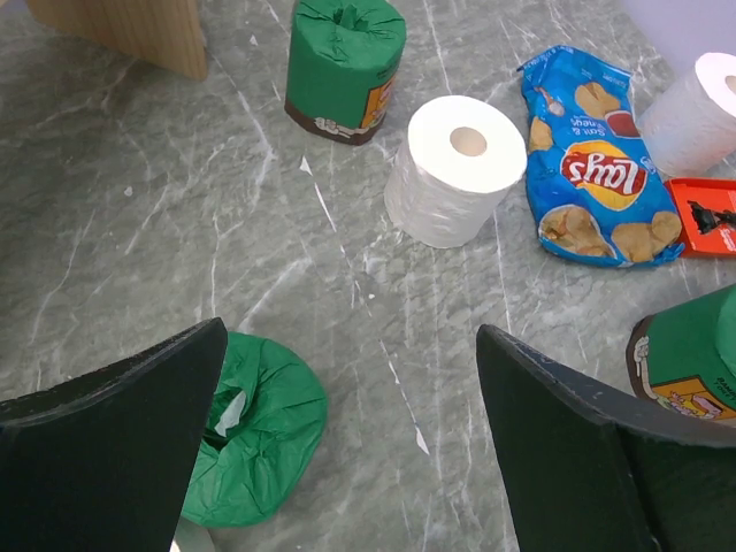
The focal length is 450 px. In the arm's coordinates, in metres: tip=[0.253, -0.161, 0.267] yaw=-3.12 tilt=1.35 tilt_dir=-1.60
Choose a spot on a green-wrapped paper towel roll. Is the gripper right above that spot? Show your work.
Green-wrapped paper towel roll: pixel (346, 40)
Where the gripper would land: (312, 409)
Gap right in the picture ~ 0.010 m
Gap up in the picture ~ 0.336 m
Picture right, in the arm's axes = (cos(yaw), sin(yaw)) = (cos(-3.12), sin(-3.12)) = (-1.000, -0.022)
Picture up, in the arm's axes = (-sin(yaw), cos(yaw)) = (0.022, -1.000)
Move = gap right * picture right + gap up * picture up = 0.010 * (-1.000, -0.022) + 0.336 * (0.022, -1.000) = (-0.003, -0.336) m
Target = tip + move = (0.253, -0.161) + (-0.003, -0.336) = (0.250, -0.497) m
Length of the move = sqrt((-0.003)**2 + (-0.336)**2) = 0.336 m
Lined up (within 0.02 m)? 0.336 >= 0.02, so no
